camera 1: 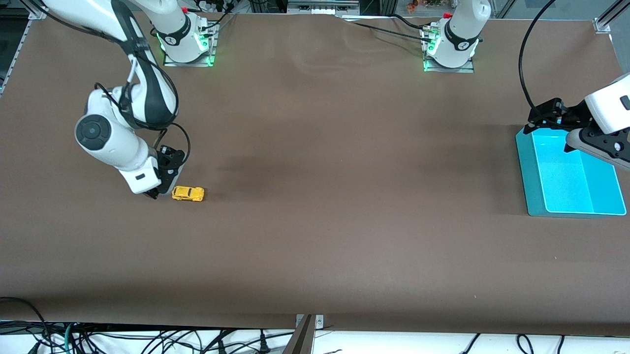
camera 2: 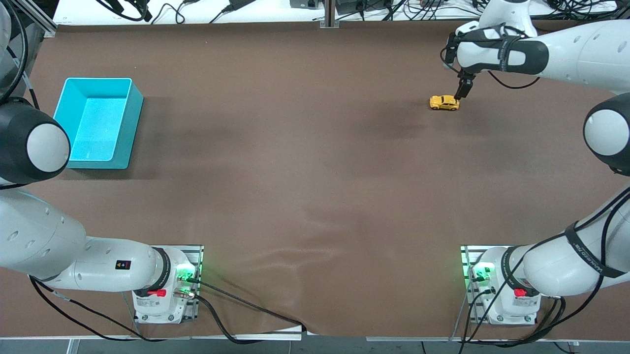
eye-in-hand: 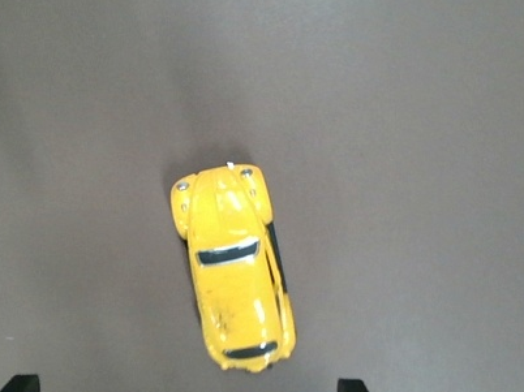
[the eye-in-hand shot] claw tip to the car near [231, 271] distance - 7.3 cm.
